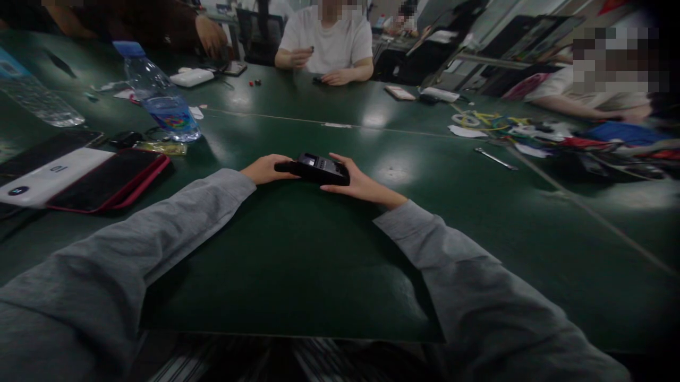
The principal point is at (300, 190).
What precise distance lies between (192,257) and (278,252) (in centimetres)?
11.8

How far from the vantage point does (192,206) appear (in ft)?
0.760

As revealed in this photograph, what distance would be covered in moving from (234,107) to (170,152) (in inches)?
21.10

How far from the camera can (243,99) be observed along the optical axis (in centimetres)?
74.6

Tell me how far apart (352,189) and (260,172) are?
17.0 centimetres

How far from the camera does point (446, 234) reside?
0.714 ft

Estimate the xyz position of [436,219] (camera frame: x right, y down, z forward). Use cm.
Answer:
(19.6, 5.5, 23.7)

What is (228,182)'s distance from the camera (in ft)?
0.856

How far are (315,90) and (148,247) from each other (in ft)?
3.556

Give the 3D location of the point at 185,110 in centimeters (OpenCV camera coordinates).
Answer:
(-23.8, -22.0, 34.1)

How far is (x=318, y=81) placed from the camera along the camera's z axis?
2.464ft

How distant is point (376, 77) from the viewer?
199.4 centimetres

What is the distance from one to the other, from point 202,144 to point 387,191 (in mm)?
451

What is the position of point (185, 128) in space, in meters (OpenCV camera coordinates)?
(-0.254, -0.181, 0.363)

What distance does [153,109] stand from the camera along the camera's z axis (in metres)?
0.322

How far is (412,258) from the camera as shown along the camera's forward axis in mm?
235

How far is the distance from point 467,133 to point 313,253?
0.771 m

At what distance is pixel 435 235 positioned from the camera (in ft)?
0.723

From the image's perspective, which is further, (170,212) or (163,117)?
(163,117)
